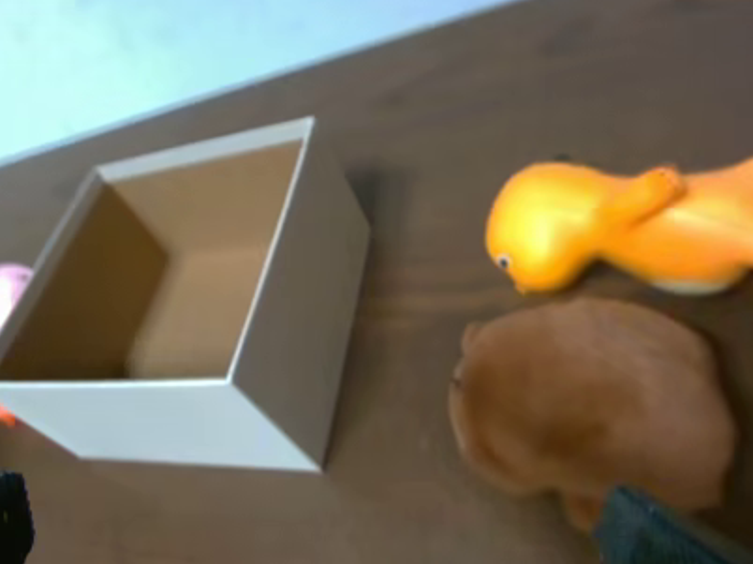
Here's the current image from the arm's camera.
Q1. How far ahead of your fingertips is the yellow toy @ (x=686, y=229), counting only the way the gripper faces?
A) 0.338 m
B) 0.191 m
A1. B

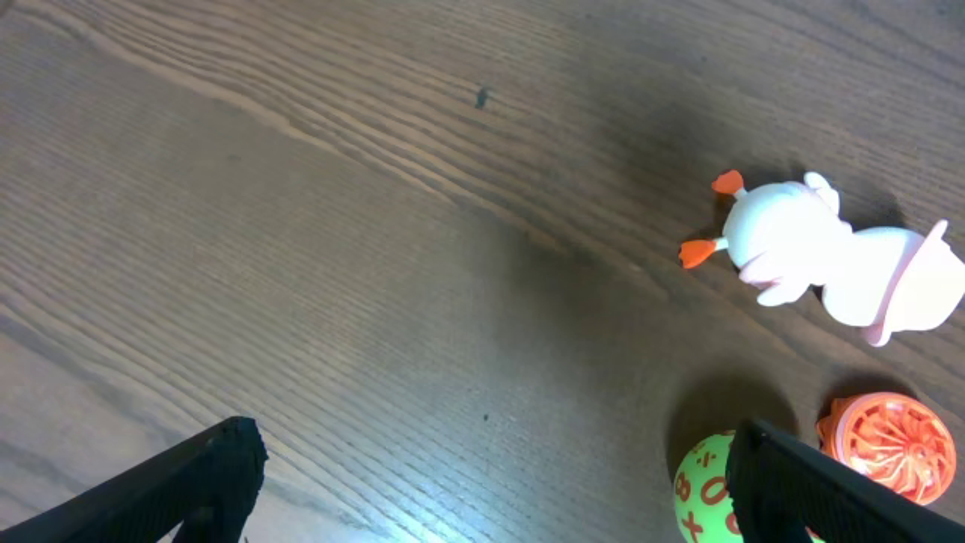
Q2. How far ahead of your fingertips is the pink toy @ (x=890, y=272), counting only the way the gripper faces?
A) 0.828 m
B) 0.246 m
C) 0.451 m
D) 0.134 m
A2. D

